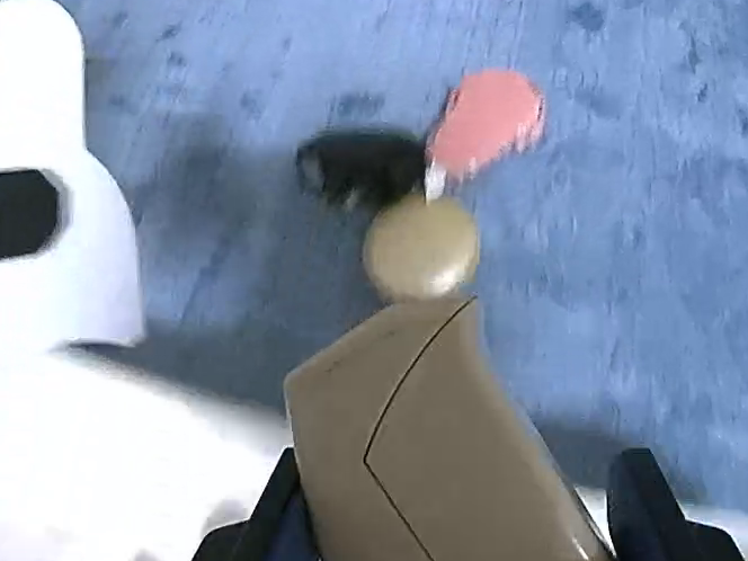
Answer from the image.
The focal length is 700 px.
### If someone denied that the tan wedge-shaped block near 450,493 is farther from the camera than the black plug adapter, would they be right or wrong?
Right

### If the tan wedge-shaped block near 450,493 is ranked as less distant from the camera than the black plug adapter, is that ranking correct or wrong?
Correct

